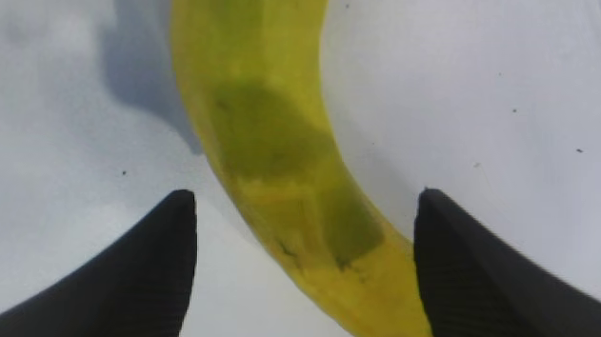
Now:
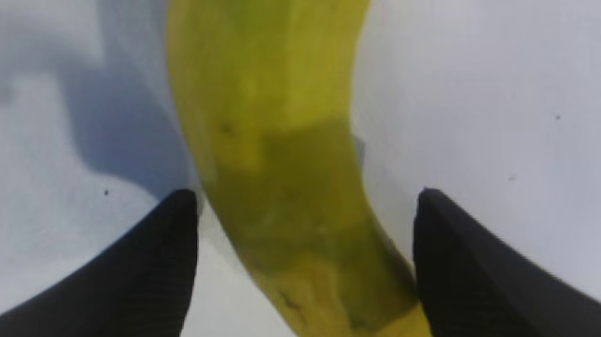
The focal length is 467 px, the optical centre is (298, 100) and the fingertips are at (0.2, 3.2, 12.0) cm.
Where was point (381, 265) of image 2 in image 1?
[358, 213]
